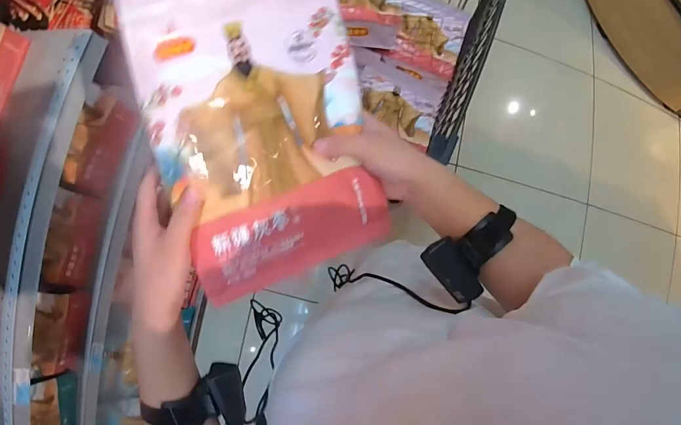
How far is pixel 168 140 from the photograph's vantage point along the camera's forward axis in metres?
0.333

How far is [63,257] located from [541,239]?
0.937 m

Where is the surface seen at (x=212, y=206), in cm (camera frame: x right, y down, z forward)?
(-11.8, -0.5, 36.1)

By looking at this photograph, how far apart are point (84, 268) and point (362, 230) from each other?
77.4 centimetres

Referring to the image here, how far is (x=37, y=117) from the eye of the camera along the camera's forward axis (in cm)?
59.1

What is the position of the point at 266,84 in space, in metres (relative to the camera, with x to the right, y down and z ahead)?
(-0.070, -0.122, 0.367)

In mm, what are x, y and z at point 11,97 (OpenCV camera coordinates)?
(-677, -239, 601)

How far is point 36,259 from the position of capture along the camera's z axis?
0.578 meters

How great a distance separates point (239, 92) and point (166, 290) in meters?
0.193

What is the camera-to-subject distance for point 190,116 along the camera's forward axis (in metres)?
0.337

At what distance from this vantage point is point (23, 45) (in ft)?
1.960

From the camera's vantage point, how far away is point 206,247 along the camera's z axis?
0.365 m

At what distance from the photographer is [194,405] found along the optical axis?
341 millimetres

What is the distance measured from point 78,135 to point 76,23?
0.372 m

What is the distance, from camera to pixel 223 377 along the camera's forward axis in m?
0.359

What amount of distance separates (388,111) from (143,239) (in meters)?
0.736

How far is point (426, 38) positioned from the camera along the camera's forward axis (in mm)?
1040

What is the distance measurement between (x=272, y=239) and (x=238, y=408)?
18.0cm
